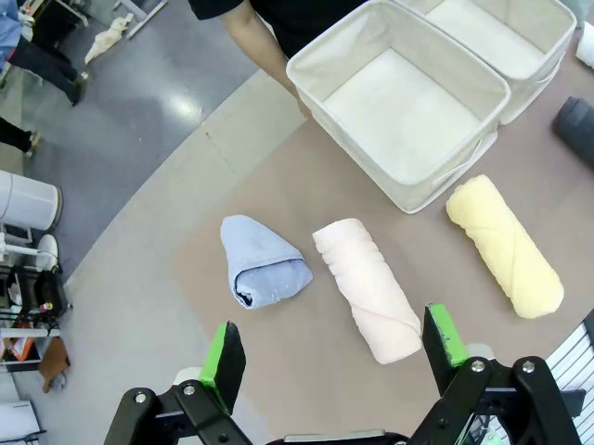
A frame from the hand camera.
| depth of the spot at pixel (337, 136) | 53.1 cm |
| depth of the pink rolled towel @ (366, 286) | 45.2 cm |
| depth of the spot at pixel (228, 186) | 168.6 cm |
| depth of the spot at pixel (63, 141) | 252.9 cm |
